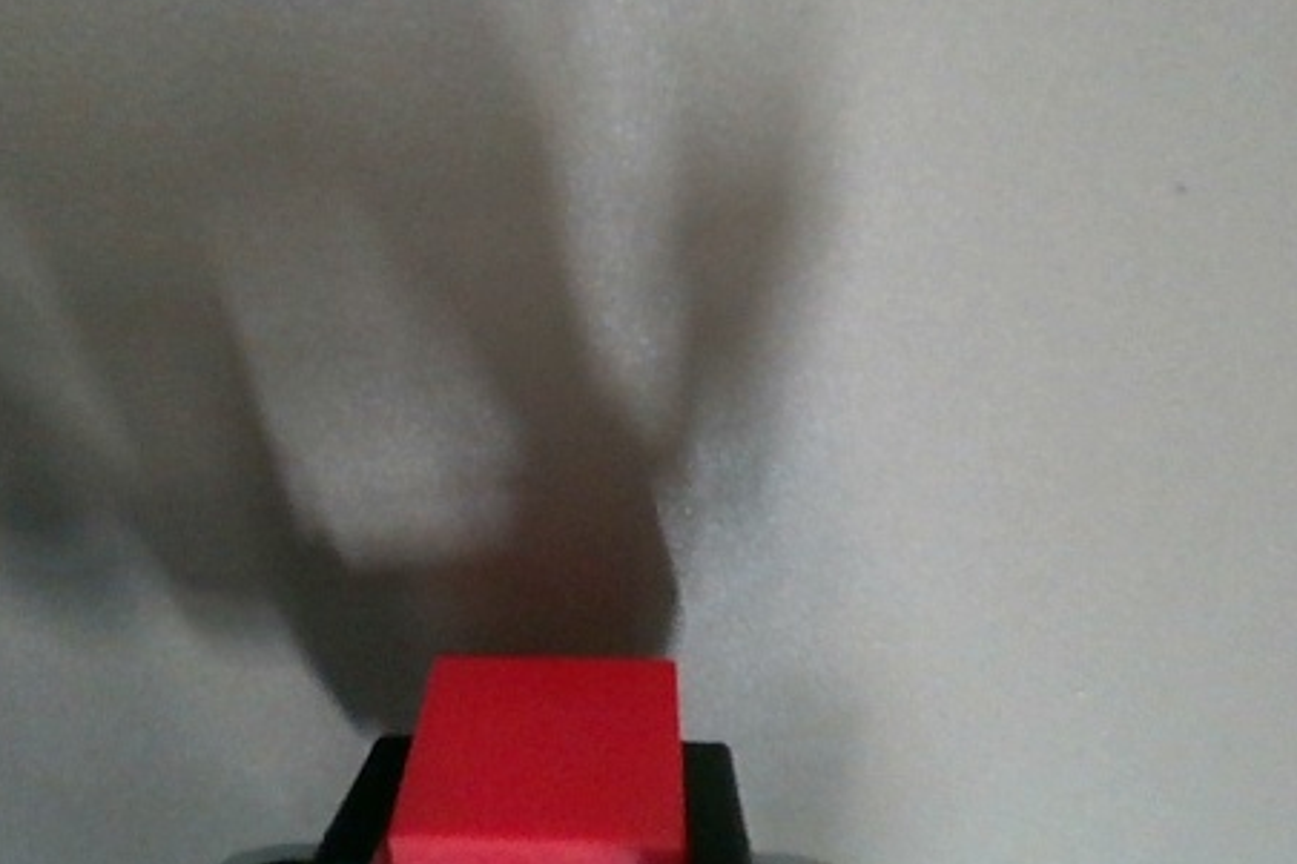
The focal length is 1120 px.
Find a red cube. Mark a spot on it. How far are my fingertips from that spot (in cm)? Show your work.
Where the fingertips would meet: pixel (550, 852), depth ≈ 16.4 cm
Red cube: pixel (538, 836), depth ≈ 13.0 cm
Forward = object depth - fingertip depth = 13.0 - 16.4 = -3.4 cm
Right of the fingertips ≈ 0.1 cm
Down from the fingertips ≈ -1.5 cm
Total distance = √(forward² + right² + down²) = √((-3.4)² + 0.1² + (-1.5)²) = 3.7 cm
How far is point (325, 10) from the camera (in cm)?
11.8
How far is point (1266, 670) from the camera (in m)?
0.193
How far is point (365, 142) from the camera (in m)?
0.126
